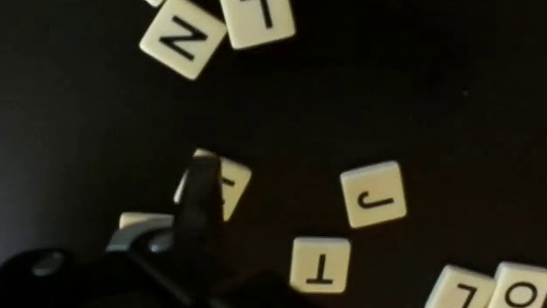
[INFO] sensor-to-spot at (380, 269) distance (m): 0.222
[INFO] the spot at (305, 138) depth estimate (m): 0.200
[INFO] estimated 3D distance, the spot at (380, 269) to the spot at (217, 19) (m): 0.102
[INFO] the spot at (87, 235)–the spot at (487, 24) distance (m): 0.141
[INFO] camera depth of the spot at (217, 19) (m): 0.183
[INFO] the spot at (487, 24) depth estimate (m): 0.189
